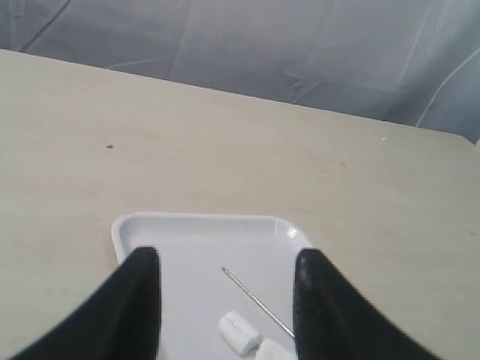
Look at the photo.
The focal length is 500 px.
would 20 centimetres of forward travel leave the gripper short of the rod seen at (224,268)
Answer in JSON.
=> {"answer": true}
